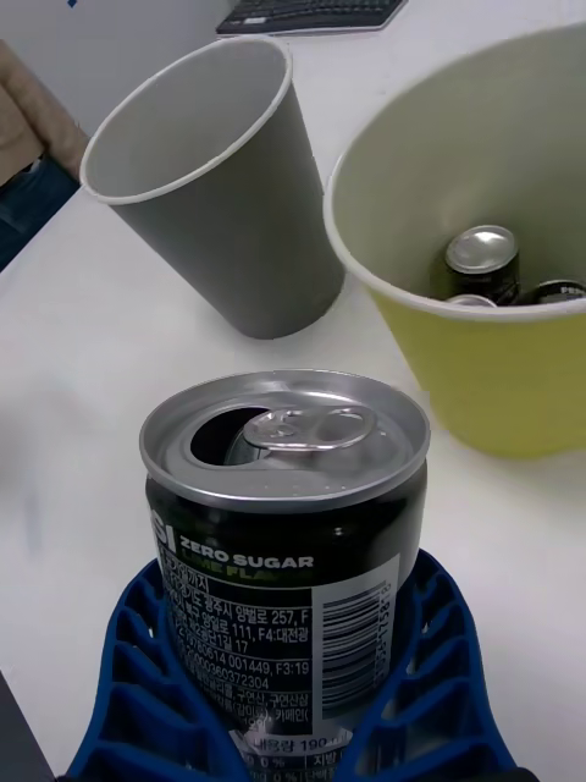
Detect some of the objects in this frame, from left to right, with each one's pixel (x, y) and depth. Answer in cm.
- black keyboard: [249, 16]; 96.1 cm
- yellow bucket: [497, 135]; 32.1 cm

